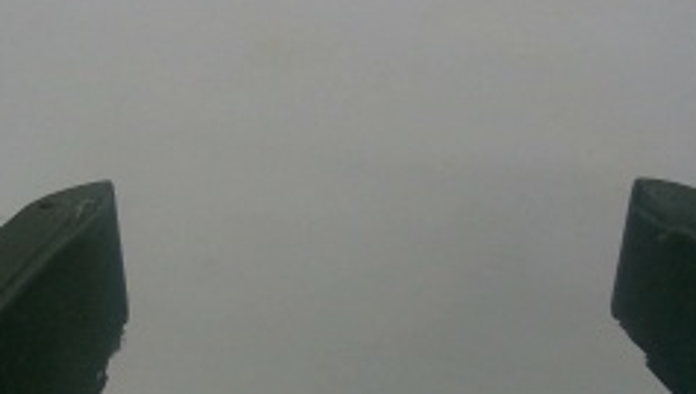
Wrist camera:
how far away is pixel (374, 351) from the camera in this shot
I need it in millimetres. Roughly 169 mm from the viewpoint.
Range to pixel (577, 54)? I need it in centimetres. Its depth is about 23 cm.
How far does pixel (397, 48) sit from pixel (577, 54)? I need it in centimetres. About 6 cm apart.
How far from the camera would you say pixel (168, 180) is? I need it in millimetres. It's about 212 mm away.
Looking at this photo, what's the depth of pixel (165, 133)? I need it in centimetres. It's 23 cm away.
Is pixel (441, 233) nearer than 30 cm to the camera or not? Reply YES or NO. YES
